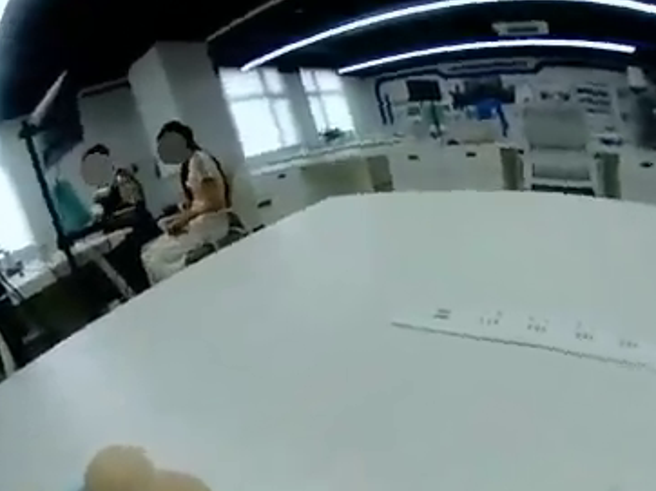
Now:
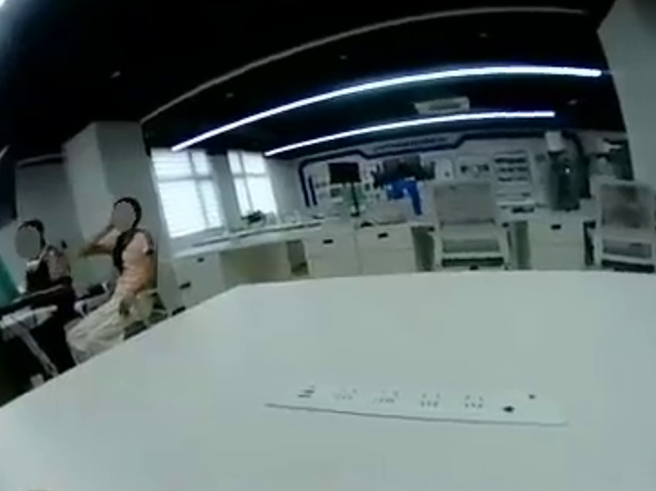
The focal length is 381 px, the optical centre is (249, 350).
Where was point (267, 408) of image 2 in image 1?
[396, 331]
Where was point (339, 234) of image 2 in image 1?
[424, 151]
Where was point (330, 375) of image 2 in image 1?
[463, 296]
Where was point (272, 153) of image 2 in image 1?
[346, 70]
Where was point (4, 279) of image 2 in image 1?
[75, 205]
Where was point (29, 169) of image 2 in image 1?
[92, 97]
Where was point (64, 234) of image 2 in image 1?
[134, 157]
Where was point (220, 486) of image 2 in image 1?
[353, 432]
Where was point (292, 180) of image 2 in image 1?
[369, 97]
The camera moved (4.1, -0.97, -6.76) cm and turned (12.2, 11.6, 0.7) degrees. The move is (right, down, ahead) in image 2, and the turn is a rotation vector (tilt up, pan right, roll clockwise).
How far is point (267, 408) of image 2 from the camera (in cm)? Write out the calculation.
In image 1: (396, 331)
Lens distortion: too large to triangulate
Estimated depth ~ 37.9 cm
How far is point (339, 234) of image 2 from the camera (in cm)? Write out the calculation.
In image 1: (424, 151)
Lens distortion: too large to triangulate
Estimated depth ~ 242.9 cm
